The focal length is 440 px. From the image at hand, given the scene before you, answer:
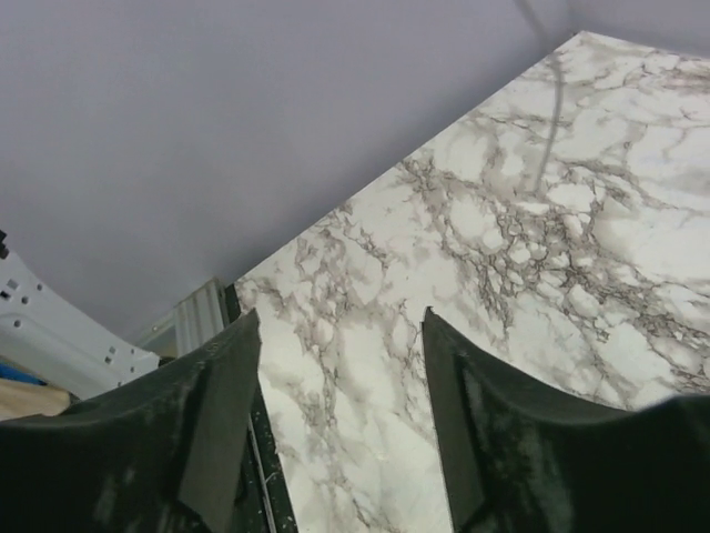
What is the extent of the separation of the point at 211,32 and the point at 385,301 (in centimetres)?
40.8

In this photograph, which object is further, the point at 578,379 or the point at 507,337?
the point at 507,337

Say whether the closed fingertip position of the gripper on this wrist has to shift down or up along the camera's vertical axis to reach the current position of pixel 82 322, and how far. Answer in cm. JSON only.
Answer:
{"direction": "down", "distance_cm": 2.7}

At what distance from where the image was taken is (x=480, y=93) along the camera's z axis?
727 millimetres

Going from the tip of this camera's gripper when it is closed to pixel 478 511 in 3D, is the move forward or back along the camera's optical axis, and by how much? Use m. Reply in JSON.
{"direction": "back", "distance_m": 0.064}

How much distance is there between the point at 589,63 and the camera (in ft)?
2.106

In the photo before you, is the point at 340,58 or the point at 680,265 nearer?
the point at 680,265

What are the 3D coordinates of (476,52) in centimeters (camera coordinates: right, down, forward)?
(19.0, -34.7, 69.5)

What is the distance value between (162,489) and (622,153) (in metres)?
0.592

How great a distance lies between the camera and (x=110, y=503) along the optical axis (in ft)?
0.206

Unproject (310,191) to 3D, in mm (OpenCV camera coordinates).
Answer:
(-80, -130, 732)

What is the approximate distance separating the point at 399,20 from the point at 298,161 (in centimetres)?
25.3

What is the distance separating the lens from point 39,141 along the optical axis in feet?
1.813

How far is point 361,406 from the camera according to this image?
48.4cm

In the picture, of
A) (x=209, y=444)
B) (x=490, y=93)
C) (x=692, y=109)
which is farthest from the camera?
(x=490, y=93)

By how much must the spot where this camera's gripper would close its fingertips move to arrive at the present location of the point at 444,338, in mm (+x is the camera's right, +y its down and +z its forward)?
(30, 0, -28)

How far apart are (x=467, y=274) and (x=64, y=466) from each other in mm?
498

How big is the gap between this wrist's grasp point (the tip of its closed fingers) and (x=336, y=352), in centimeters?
40.6

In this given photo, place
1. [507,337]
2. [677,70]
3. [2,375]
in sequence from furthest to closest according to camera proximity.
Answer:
[2,375] → [677,70] → [507,337]

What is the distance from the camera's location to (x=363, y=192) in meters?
0.714

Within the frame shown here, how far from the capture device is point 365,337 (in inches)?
21.22

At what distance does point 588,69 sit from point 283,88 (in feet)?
1.470

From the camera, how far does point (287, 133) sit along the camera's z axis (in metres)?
0.661

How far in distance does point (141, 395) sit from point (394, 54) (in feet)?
2.198

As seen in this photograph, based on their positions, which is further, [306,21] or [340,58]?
[340,58]

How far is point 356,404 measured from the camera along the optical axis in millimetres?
489

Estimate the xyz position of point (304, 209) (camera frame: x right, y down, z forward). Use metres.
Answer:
(-0.092, -0.102, 0.748)
